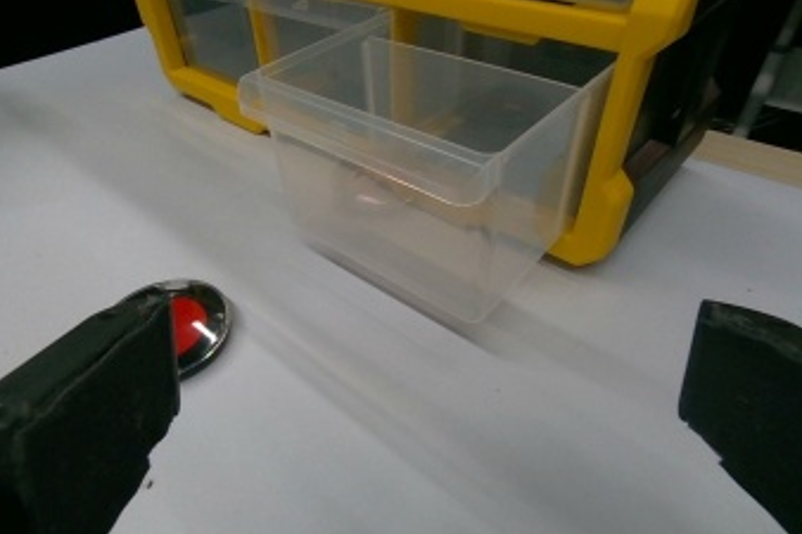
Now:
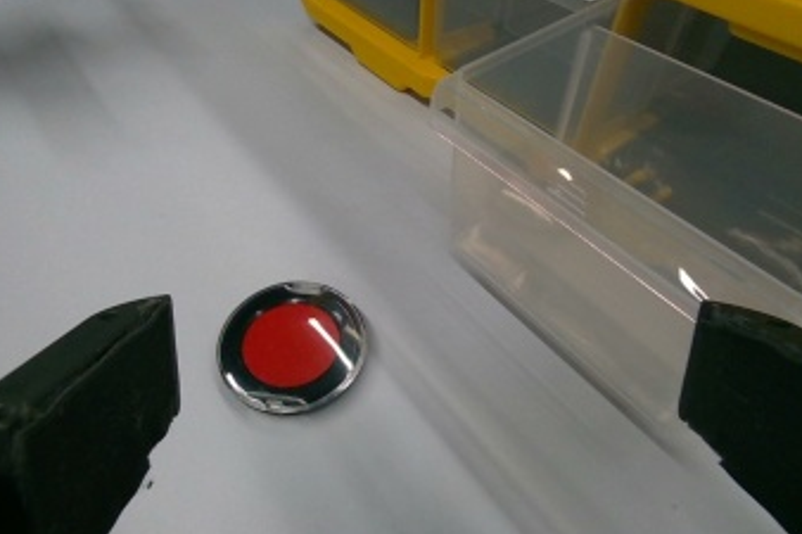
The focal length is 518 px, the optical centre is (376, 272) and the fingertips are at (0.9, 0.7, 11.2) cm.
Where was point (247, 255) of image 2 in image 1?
[122, 270]
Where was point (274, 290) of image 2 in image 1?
[147, 290]
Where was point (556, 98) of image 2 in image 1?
[361, 96]
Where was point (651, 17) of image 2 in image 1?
[422, 34]
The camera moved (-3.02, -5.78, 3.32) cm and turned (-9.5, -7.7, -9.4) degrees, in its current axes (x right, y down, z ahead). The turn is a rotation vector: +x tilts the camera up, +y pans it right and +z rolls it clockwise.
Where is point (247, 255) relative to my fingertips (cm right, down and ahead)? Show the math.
In image 1: (122, 270)
Lens distortion: small
Without the rotation = (122, 270) rotated by (9.5, 7.7, 9.4) degrees = (210, 151)
Parallax in y = 151 - 255 = -104 px
Pixels from centre = 151 - 272 = -121 px
Depth = (focal length * move down - pixels from centre * move ahead) / parallax = (518 * (-5.78) - (-121) * 3.32) / (-104) = (-2994.04 - (-401.72)) / (-104) = -2592.32 / (-104) = 24.9 cm
Right of the camera = (x - centre x) * depth / focal length = (247 - 376) * 24.9 / 518 = -6.2 cm
Down from the camera = (y - centre y) * depth / focal length = (255 - 272) * 24.9 / 518 = -0.8 cm
Offset = (right, down, depth) - fingertips = (-6.2, -0.8, 24.9) - (0.9, 0.7, 11.2) = (-7.1, -1.5, 13.7) cm
Between the fingers? no
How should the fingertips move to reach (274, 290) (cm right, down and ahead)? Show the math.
In image 1: (147, 290)
Lens distortion: small
Without the rotation = (147, 290) rotated by (9.5, 7.7, 9.4) degrees = (230, 174)
Parallax in y = 174 - 290 = -116 px
Pixels from centre = 174 - 272 = -98 px
Depth = (focal length * move down - pixels from centre * move ahead) / parallax = (518 * (-5.78) - (-98) * 3.32) / (-116) = (-2994.04 - (-325.36)) / (-116) = -2668.68 / (-116) = 23.0 cm
Right of the camera = (x - centre x) * depth / focal length = (274 - 376) * 23.0 / 518 = -4.5 cm
Down from the camera = (y - centre y) * depth / focal length = (290 - 272) * 23.0 / 518 = 0.8 cm
Offset = (right, down, depth) - fingertips = (-4.5, 0.8, 23.0) - (0.9, 0.7, 11.2) = (-5.4, 0.1, 11.8) cm
Between the fingers? no
